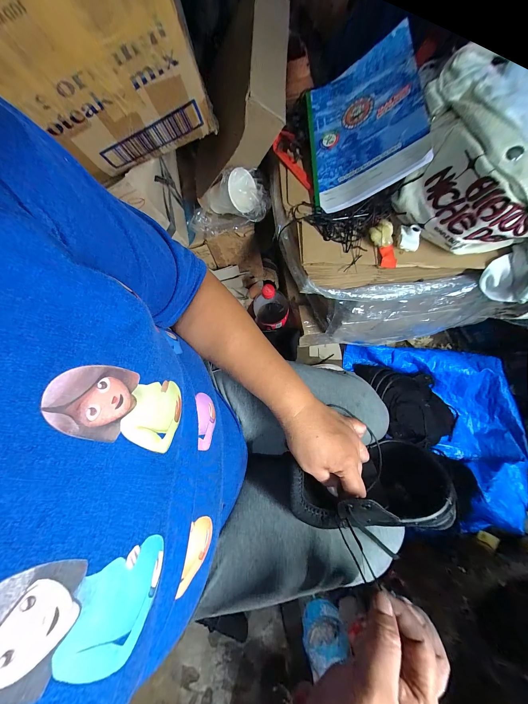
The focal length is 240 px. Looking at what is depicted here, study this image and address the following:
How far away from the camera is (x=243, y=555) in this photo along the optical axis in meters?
0.27

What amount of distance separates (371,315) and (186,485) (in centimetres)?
40.2

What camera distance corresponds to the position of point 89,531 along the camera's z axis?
12.3cm

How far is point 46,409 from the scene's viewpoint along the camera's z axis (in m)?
0.12

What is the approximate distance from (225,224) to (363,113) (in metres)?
0.29

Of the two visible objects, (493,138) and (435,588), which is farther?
(435,588)

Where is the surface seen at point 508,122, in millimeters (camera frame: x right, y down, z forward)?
(277, -260, 271)

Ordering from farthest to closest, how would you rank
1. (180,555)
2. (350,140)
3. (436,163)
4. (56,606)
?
(350,140)
(436,163)
(180,555)
(56,606)

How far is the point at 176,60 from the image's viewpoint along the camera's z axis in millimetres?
291

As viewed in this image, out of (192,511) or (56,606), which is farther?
(192,511)

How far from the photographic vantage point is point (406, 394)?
0.75 metres

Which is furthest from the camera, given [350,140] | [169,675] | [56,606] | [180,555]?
[169,675]

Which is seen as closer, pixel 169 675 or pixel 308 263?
pixel 308 263

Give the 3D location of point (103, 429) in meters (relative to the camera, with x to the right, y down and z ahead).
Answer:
(-0.092, 0.044, 0.137)

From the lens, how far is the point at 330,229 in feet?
1.29

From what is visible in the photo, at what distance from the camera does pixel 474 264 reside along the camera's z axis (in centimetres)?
38.7

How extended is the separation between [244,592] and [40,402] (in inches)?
11.48

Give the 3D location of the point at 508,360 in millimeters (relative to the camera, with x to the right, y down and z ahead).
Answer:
(736, 25, 720)

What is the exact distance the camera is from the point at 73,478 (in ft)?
0.41

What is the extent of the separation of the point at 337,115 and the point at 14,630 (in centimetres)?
65.3

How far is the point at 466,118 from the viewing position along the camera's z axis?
0.29 meters

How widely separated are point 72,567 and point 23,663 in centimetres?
2.9

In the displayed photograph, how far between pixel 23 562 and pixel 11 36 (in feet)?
1.45
